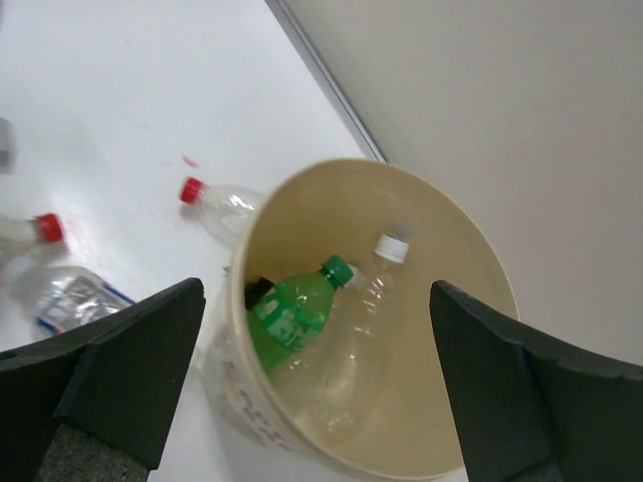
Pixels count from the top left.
> Would you say the white cap @ (x=394, y=250) is less than 0.12 metres from the gripper's fingertips? Reply YES or NO.
NO
> How far would the fingers have to move in a straight line to touch the green bottle @ (x=288, y=316) in meters?
Approximately 0.224 metres
